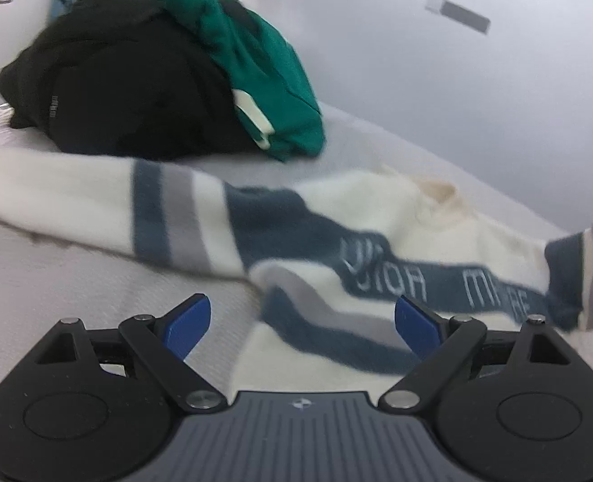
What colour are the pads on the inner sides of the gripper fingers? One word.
Blue
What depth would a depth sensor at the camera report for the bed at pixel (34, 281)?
Maybe 233 mm.
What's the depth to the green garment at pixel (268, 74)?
It's about 474 mm away.
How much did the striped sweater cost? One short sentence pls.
I can't tell the sweater's price from a photo.
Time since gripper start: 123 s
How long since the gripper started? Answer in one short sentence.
The gripper started 123 s ago.
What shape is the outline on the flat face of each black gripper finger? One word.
Oval
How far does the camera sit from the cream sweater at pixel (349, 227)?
Depth: 374 mm.
